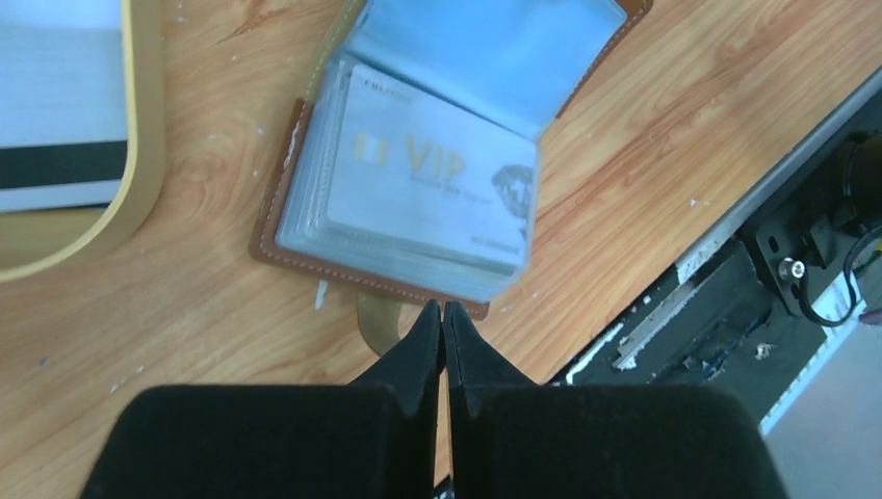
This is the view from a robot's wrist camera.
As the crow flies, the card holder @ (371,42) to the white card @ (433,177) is 5.0cm.
